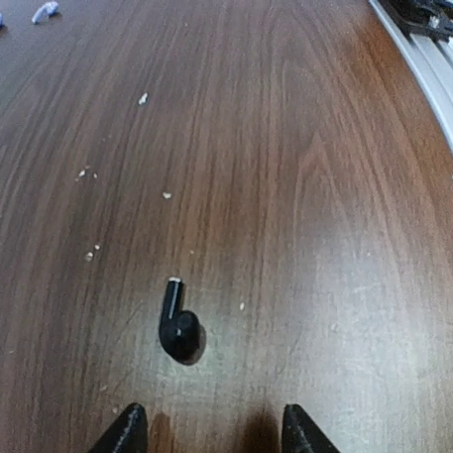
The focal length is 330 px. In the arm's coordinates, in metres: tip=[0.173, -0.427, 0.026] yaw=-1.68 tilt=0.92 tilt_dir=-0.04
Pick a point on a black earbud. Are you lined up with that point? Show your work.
Black earbud: pixel (180, 332)
Where the gripper would land, going straight down: (217, 420)
Offset right in the image ≈ -0.012 m
Offset up in the image ≈ 0.030 m
Image right, in the arm's axes = (cos(yaw), sin(yaw)) = (cos(-1.68), sin(-1.68)) = (-0.109, -0.994)
Image up, in the arm's axes = (-sin(yaw), cos(yaw)) = (0.994, -0.109)
Move = offset right × image right + offset up × image up = -0.012 × (-0.109, -0.994) + 0.030 × (0.994, -0.109) = (0.031, 0.009) m
Goal = tip + move = (0.173, -0.427) + (0.031, 0.009) = (0.204, -0.418) m
Length of the move = √(0.031² + 0.009²) = 0.032 m
Lined up (within 0.02 m)? 0.032 ≥ 0.02, so no
